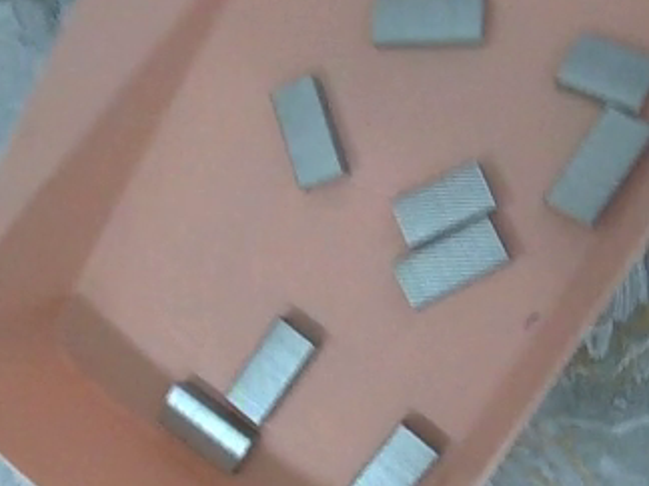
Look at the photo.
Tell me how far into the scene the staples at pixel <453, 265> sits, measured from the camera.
~18.9 centimeters.
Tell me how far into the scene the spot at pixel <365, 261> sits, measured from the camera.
~20.0 centimeters.
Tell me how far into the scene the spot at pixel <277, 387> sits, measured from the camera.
~20.0 centimeters.
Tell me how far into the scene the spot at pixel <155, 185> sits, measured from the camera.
~22.1 centimeters.
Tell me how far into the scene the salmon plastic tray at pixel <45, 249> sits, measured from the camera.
~20.9 centimeters.
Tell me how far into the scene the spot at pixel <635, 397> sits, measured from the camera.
~18.0 centimeters.
